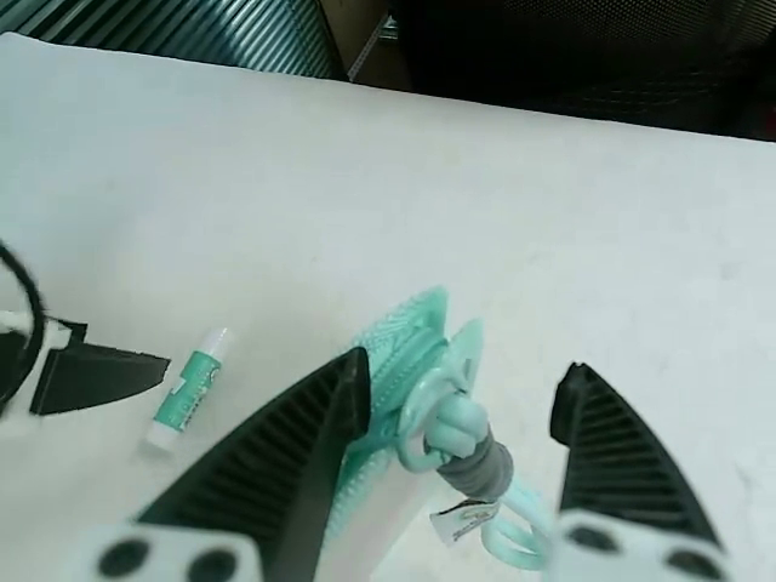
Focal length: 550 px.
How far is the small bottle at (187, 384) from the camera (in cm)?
30.9
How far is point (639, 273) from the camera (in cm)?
31.1
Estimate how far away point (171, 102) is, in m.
0.41
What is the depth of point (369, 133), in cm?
37.5
